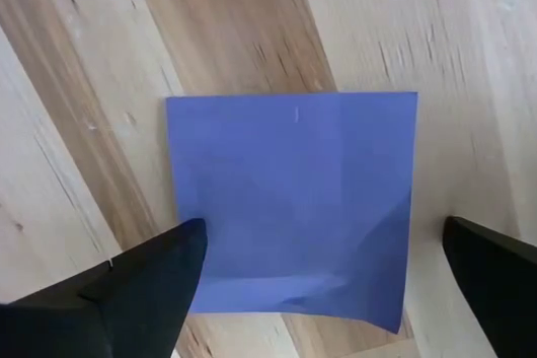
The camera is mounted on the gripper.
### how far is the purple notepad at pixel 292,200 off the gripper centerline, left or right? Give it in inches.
0.5 left

